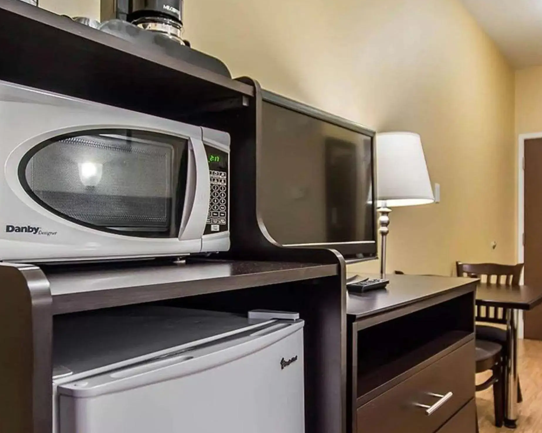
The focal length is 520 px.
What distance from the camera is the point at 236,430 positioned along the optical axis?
0.75m

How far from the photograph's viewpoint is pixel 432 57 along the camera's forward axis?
306cm

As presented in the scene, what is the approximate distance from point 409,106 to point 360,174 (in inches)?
42.0

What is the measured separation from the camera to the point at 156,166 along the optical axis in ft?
3.03

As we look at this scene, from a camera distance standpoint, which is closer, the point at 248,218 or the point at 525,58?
the point at 248,218

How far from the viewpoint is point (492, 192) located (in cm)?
417

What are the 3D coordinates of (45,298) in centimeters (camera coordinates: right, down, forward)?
(-22, 8, 51)

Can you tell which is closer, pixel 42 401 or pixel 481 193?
pixel 42 401

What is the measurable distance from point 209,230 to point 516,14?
367cm

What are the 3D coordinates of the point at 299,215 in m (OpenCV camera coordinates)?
(0.09, 0.00, 1.54)

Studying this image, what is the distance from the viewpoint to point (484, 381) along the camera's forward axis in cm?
292

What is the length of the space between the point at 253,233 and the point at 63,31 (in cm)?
54

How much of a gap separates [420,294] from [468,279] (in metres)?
0.43

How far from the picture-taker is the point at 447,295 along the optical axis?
58.5 inches

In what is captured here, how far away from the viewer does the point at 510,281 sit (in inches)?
123

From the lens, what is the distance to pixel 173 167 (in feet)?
3.12

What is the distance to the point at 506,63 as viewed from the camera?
185 inches

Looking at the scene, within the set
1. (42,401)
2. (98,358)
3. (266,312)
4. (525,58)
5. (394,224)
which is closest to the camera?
(42,401)

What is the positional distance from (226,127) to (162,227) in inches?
12.4

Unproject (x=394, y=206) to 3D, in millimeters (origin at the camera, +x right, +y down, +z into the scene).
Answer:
(594, -45, 2474)

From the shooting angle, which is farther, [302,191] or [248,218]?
[302,191]

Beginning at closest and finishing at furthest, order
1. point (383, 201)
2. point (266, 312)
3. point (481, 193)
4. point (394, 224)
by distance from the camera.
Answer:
point (266, 312)
point (383, 201)
point (394, 224)
point (481, 193)

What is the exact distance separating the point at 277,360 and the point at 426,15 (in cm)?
273
